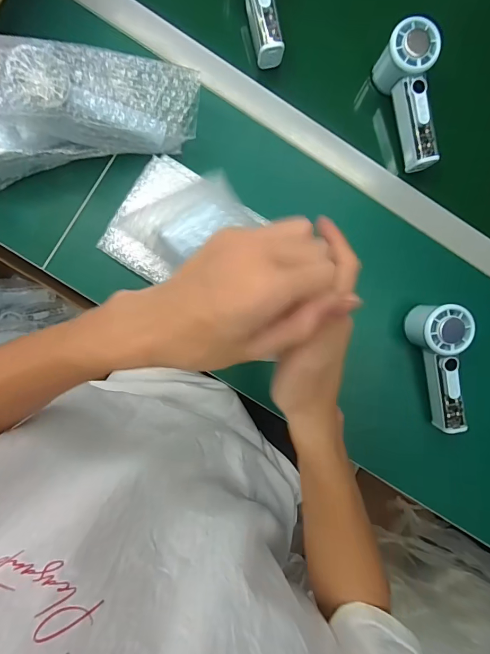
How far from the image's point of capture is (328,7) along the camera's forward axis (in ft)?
2.19

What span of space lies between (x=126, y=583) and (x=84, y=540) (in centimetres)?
3.5

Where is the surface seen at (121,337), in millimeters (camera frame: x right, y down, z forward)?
(-78, 7, 224)

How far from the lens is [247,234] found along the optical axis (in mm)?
211

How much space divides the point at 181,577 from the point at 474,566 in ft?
2.50

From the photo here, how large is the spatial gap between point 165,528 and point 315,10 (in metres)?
0.87

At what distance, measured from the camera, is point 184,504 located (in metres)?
0.31

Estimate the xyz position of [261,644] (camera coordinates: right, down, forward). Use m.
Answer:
(0.010, 0.191, 0.215)

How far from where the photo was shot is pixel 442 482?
0.59m

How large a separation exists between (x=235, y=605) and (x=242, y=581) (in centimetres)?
2.1

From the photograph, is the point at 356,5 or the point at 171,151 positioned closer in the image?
the point at 171,151

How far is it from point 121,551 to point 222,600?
0.232 feet

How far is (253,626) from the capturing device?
220 millimetres

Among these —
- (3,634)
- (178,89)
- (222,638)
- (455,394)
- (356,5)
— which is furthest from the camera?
(356,5)

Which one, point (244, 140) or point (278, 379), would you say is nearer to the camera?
point (278, 379)

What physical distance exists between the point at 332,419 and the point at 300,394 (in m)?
0.05

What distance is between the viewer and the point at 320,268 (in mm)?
201

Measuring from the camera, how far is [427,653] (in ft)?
2.11

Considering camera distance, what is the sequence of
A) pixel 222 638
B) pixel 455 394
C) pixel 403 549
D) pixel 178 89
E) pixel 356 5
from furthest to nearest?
1. pixel 403 549
2. pixel 356 5
3. pixel 455 394
4. pixel 178 89
5. pixel 222 638

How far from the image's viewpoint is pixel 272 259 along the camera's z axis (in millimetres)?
197

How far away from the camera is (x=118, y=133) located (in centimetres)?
38.0

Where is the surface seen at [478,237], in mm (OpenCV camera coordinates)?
(301, -116, 460)

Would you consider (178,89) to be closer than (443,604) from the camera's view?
Yes
